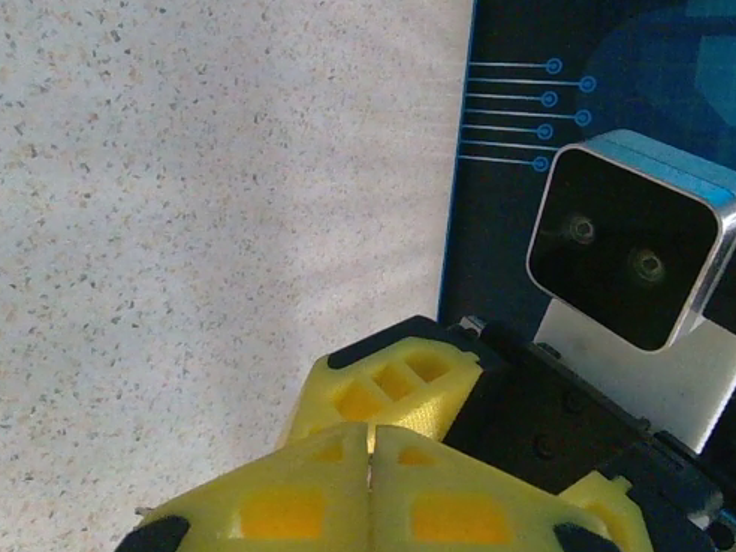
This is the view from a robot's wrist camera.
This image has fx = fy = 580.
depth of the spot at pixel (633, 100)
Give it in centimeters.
62.0 cm
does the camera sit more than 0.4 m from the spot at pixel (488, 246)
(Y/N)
Y
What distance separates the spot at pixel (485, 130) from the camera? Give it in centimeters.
68.6 cm
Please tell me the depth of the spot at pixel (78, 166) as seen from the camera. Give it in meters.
0.212 m
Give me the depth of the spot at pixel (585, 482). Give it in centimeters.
12.5 cm
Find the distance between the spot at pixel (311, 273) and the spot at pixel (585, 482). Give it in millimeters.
287 mm
